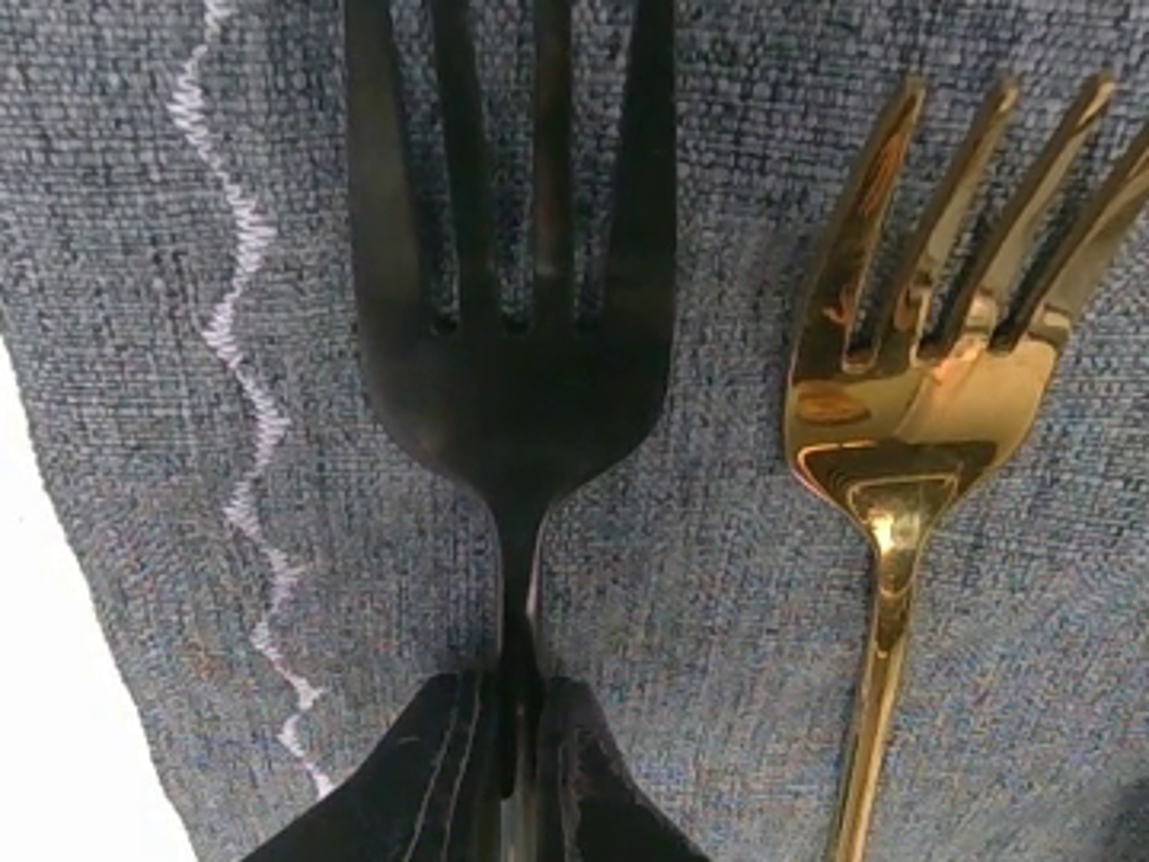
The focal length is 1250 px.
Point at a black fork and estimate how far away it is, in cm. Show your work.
Location: (525, 403)
Endpoints: (362, 362), (668, 362)
Size in the image = 668 - 362 = 306 px
Physical size ≈ 2.5 cm
Distance = focal length * physical size / size in the image = 1250 * 2.5 / 306 = 10.2 cm
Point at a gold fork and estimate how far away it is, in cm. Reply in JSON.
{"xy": [901, 419], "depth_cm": 11.2}
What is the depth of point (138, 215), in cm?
9.8
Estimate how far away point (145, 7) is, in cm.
8.6
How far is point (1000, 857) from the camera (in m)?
0.186
